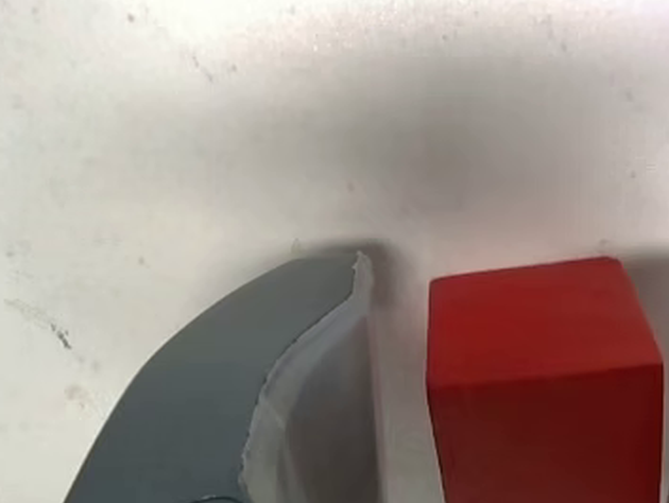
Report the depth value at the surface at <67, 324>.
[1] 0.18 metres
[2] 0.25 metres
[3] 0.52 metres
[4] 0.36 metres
[1]
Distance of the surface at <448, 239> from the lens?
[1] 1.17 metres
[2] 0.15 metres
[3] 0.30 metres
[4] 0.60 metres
[2]
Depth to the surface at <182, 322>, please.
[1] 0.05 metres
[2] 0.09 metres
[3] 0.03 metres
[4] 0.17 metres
[4]
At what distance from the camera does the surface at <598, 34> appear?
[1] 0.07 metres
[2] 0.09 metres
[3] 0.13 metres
[3]
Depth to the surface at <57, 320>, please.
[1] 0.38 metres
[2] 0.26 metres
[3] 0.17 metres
[3]
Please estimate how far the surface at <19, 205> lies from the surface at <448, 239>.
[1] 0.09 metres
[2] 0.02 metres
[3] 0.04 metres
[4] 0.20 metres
[1]
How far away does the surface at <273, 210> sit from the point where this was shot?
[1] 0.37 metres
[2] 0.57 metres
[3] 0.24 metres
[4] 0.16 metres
[4]
